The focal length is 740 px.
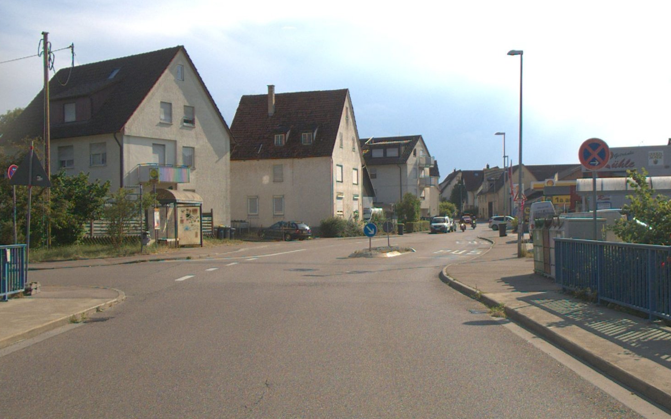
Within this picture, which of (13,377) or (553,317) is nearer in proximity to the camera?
(13,377)

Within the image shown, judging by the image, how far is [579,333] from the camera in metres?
8.73

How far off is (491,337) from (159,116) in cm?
4042

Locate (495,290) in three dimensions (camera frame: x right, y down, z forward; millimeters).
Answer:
(3038, 1467, 13934)

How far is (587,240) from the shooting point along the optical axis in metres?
12.7

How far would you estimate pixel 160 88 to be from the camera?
4691cm

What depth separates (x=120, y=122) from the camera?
44.5 m

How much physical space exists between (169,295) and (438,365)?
345 inches

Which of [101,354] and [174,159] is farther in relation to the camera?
[174,159]

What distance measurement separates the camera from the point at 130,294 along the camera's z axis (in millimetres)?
15555

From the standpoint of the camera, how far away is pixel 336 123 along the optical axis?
64811mm

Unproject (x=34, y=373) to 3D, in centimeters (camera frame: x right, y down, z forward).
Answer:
(-306, 159, 760)

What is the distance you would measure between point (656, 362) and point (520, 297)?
585 centimetres

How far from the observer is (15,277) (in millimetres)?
14453

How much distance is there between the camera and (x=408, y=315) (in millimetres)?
11239

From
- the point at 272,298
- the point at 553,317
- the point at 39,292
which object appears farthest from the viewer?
the point at 39,292

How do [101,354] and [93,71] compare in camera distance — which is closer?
[101,354]

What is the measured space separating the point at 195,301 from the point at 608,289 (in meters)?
7.23

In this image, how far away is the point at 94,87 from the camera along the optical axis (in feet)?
157

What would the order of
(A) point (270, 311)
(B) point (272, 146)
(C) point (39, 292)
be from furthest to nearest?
(B) point (272, 146) → (C) point (39, 292) → (A) point (270, 311)

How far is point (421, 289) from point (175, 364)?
8.40 meters

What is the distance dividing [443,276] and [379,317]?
9.09 metres

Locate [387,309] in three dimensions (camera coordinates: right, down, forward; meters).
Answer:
(0.84, 1.54, 11.88)
